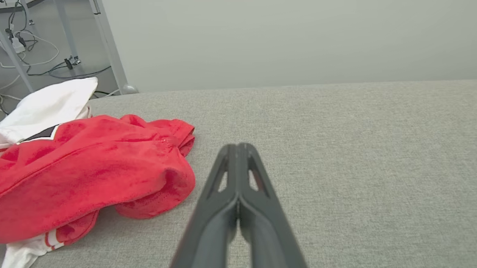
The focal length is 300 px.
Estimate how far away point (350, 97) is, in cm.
41.2
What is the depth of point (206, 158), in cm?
32.6
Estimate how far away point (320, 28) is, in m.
0.618
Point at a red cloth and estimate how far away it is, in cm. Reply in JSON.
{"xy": [100, 162], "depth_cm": 23.7}
